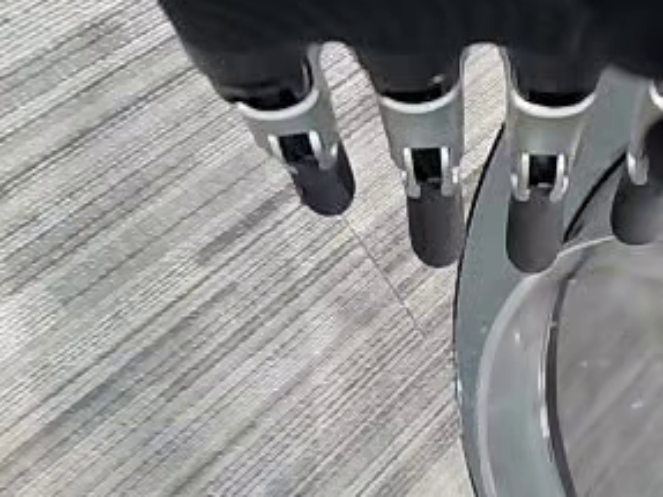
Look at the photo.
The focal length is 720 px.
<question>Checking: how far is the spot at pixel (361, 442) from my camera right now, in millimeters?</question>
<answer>It's roughly 658 mm from the lens.</answer>
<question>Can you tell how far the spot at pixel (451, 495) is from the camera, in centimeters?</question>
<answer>The spot at pixel (451, 495) sits about 69.2 cm away.</answer>
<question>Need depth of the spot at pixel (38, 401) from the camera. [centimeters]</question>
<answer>Approximately 57.7 cm.</answer>
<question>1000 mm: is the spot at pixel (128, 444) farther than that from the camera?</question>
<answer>no</answer>
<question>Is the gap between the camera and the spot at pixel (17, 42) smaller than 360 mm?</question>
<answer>no</answer>
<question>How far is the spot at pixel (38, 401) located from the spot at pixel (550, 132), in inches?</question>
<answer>They're about 20.4 in apart.</answer>
